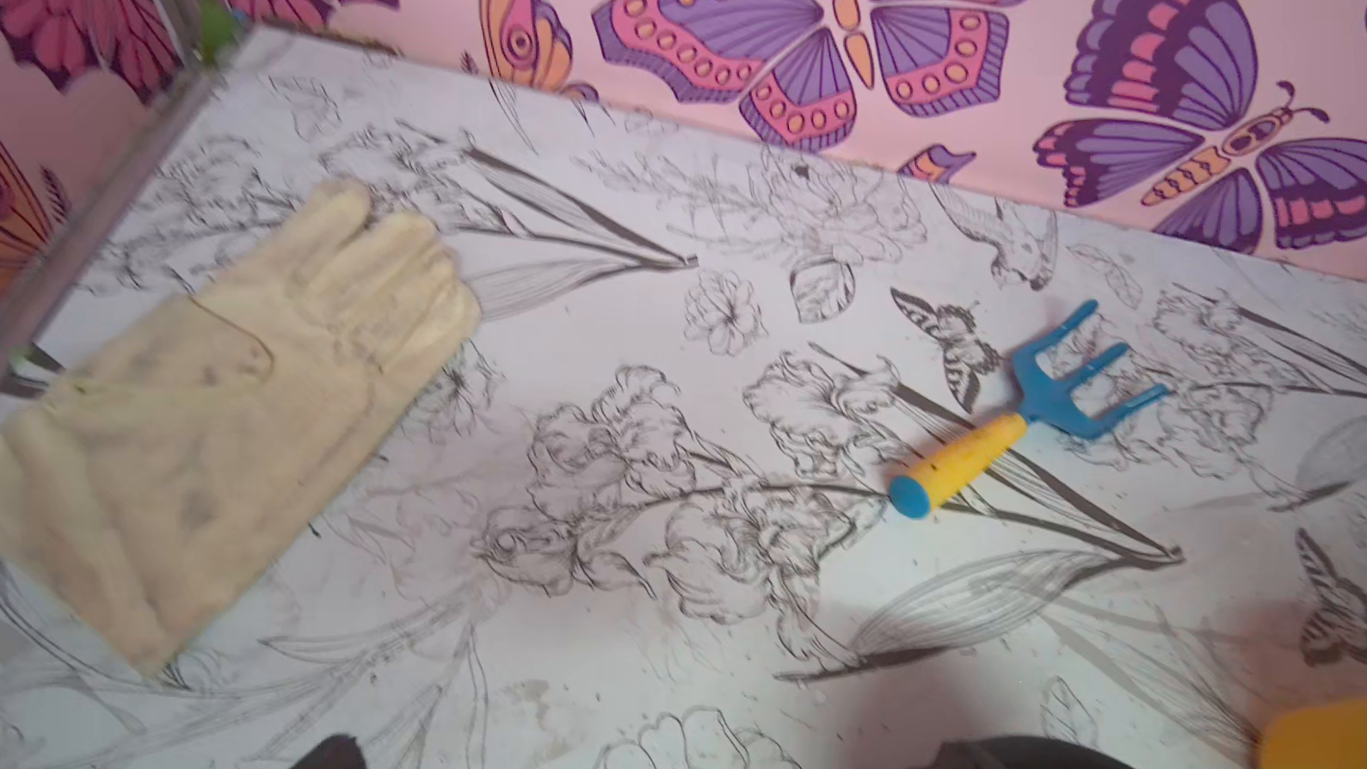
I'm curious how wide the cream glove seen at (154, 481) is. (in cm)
About 13.4 cm

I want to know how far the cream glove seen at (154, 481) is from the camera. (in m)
About 0.264 m

